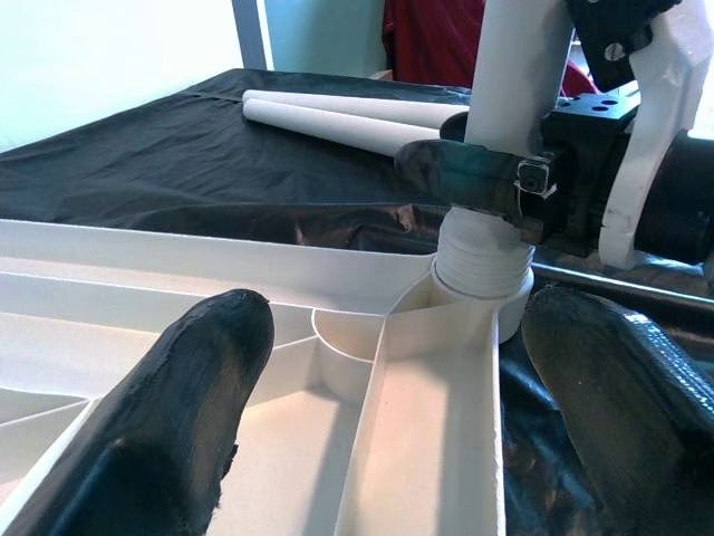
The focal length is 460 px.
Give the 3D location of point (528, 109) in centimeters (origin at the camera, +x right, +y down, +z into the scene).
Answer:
(6.8, -6.4, 18.6)

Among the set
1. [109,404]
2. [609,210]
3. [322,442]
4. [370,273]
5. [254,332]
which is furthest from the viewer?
[370,273]

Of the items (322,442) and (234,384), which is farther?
(322,442)

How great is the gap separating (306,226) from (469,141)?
0.610 ft

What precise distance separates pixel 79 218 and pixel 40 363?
8.46 inches

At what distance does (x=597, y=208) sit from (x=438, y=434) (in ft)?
0.374

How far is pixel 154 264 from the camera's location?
310 millimetres

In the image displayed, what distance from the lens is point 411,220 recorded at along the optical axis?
353mm

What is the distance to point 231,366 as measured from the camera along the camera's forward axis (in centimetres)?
7.9

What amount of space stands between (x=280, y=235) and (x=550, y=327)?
0.296 metres

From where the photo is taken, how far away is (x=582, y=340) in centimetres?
8.0

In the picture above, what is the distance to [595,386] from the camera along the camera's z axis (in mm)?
77

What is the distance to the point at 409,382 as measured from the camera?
0.225 meters

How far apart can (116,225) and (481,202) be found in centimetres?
34.3

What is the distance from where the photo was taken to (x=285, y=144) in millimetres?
515

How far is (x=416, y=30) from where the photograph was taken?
867 mm

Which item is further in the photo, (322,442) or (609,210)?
(322,442)

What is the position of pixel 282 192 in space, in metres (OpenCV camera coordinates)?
(-0.073, -0.069, 0.424)

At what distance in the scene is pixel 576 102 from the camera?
181mm

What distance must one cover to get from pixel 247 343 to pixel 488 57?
6.27 inches

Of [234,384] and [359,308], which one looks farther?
[359,308]

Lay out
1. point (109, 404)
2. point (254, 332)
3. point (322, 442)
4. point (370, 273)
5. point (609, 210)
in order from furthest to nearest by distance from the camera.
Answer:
point (370, 273)
point (322, 442)
point (609, 210)
point (254, 332)
point (109, 404)

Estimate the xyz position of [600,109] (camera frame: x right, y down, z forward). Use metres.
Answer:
(0.089, -0.058, 0.169)
